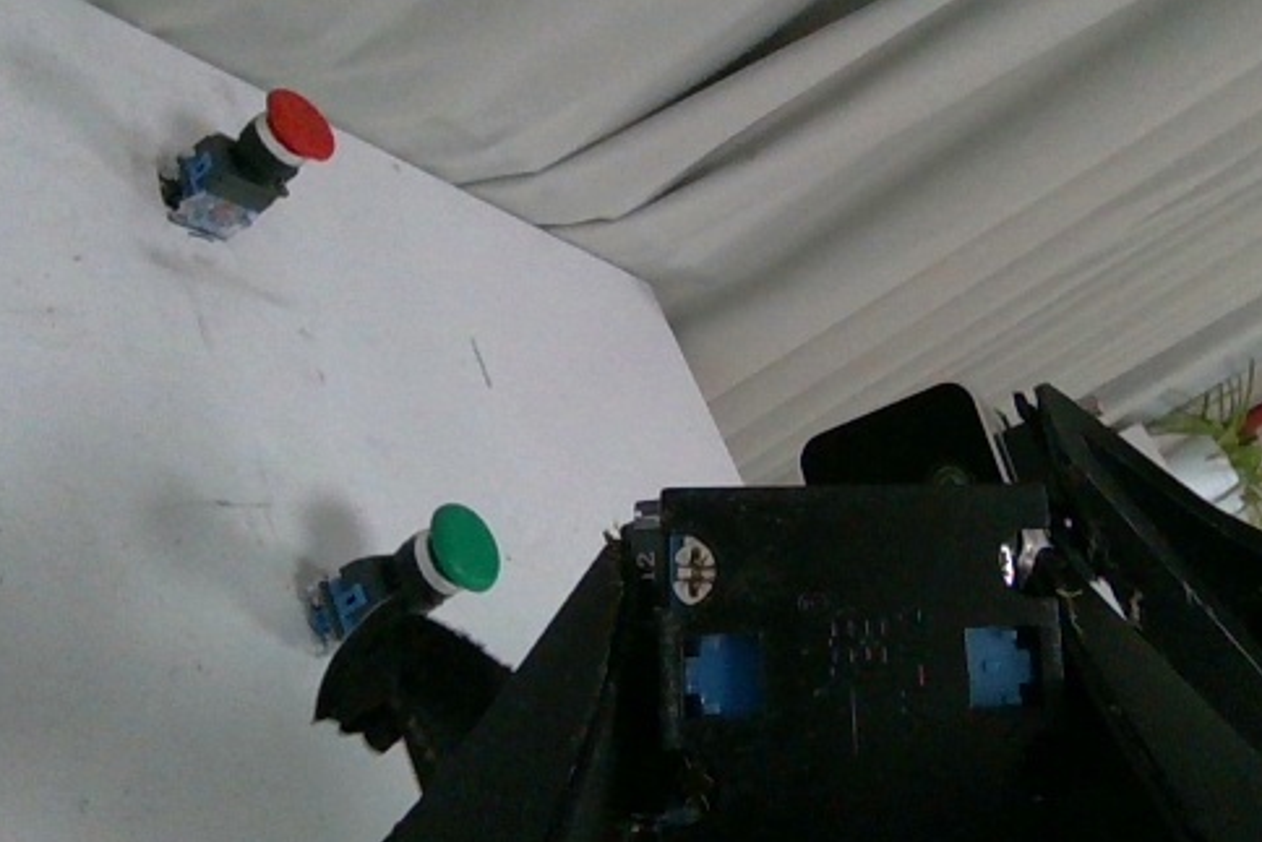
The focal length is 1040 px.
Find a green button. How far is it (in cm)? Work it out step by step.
Pixel: (460, 543)
Opposite edges: (434, 518), (496, 581)
Size in pixels = √((496 - 434)² + (581 - 518)²) = 88 px
Real size ≈ 3.8 cm
Depth = focal length × real size / size in pixels = 1040 × 3.8 / 88 = 44.9 cm
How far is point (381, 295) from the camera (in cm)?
60.6
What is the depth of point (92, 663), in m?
0.332
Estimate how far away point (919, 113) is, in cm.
85.8
